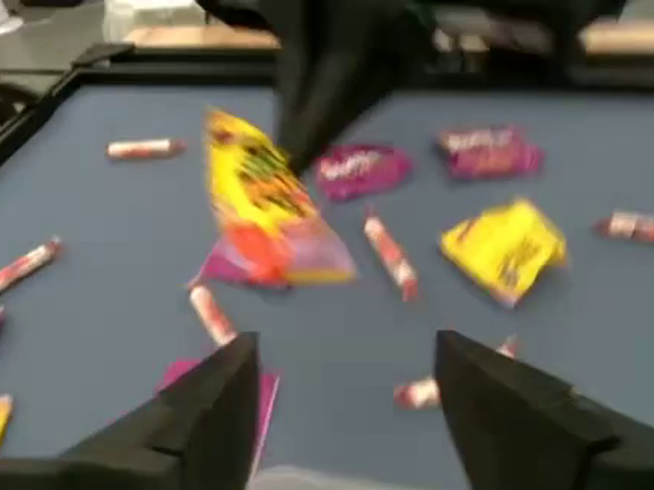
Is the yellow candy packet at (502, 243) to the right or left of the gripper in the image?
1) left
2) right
2)
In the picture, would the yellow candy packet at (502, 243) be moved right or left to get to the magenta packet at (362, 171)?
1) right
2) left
2)
